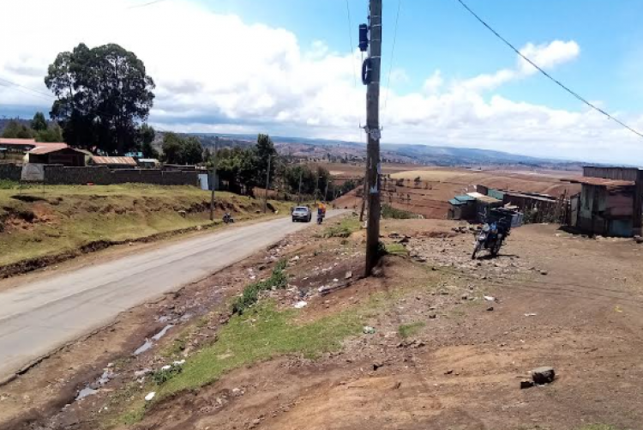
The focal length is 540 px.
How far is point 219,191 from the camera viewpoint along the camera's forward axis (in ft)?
211

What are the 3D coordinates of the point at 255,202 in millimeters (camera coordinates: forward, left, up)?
(64688, 7962, 1438)

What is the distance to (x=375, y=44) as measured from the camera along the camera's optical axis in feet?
46.9

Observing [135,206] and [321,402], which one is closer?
[321,402]

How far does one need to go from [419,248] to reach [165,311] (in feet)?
28.4

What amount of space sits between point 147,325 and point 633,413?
44.1ft

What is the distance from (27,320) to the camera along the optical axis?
50.6 feet

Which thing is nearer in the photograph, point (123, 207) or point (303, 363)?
point (303, 363)

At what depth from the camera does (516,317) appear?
10.0m

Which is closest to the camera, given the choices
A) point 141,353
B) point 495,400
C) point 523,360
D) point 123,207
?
point 495,400

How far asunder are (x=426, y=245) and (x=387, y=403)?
42.8 feet

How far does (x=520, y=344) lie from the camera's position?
8.36 m

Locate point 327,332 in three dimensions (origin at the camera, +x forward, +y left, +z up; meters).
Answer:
(10.75, -0.11, -2.34)

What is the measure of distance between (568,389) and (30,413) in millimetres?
9154

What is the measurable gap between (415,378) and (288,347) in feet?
11.6

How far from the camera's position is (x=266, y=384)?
350 inches

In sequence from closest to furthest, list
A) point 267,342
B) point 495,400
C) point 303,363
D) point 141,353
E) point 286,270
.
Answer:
point 495,400, point 303,363, point 267,342, point 141,353, point 286,270

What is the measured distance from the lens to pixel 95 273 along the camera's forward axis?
22906 mm

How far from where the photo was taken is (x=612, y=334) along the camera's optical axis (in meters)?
8.55

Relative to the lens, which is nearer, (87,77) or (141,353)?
(141,353)

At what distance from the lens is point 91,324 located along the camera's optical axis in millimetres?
15438

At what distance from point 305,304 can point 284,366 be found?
4.59m

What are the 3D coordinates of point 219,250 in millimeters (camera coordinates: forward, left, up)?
(31297, 5940, -2038)
